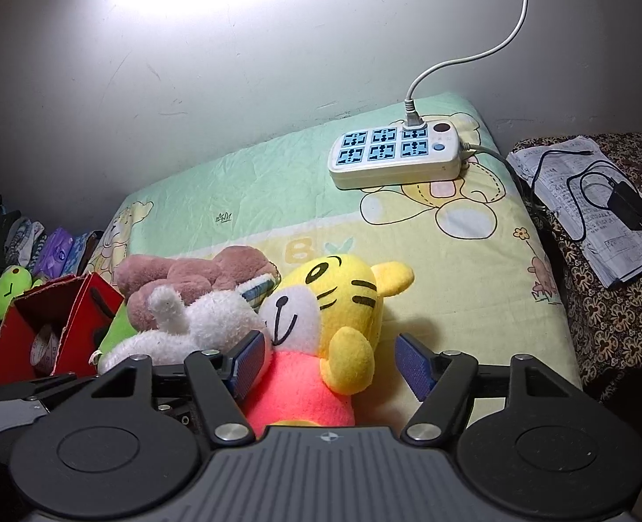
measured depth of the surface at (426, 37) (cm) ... 41.1
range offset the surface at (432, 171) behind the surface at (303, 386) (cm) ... 15.1
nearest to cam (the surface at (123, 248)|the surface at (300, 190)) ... surface at (300, 190)
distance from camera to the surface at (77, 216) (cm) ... 77.9
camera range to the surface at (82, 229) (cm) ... 82.0
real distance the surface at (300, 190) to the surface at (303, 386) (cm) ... 30.3
